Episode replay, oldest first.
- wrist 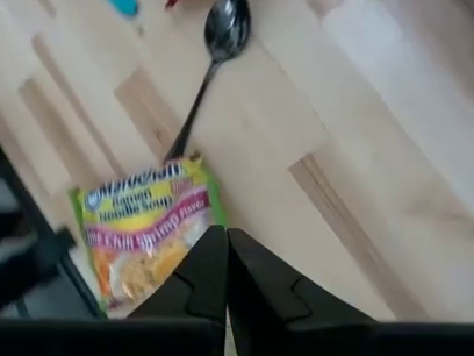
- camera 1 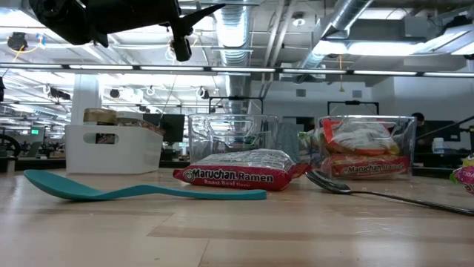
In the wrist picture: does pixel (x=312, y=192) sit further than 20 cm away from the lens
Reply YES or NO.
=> YES
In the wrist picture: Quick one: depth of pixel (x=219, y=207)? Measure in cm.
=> 31.4
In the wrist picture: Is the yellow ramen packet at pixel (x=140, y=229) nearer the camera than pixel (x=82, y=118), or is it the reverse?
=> yellow ramen packet at pixel (x=140, y=229)
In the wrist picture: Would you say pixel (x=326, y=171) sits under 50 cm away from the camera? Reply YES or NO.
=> YES
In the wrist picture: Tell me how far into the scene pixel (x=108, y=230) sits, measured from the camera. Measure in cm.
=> 30.9
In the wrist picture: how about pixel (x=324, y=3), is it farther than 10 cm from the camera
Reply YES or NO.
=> YES
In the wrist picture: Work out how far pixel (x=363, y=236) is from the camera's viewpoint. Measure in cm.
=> 31.2
